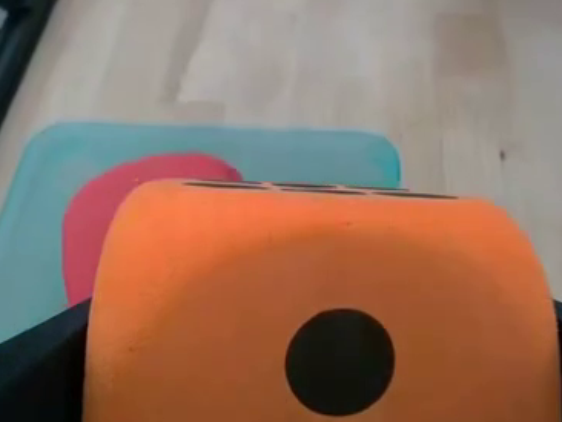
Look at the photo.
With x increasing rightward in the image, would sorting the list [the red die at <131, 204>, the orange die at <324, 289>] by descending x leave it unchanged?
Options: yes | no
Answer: no
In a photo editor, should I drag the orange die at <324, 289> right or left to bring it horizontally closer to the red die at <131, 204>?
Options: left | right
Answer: left
